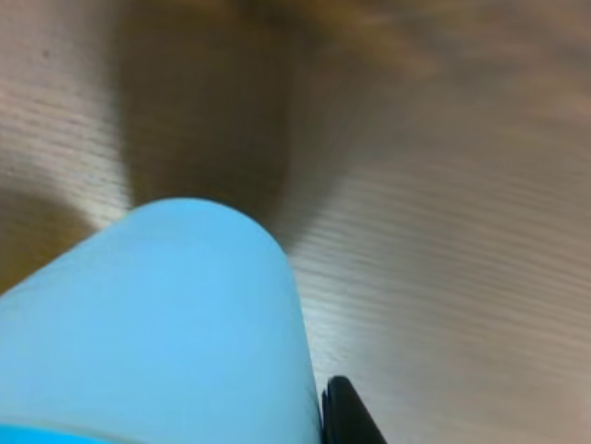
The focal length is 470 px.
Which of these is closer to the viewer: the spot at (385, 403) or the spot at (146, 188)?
spot at (146, 188)

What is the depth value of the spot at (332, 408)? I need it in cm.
7.6

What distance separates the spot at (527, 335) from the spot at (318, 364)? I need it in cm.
8.5

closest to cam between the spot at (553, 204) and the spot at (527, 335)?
spot at (553, 204)

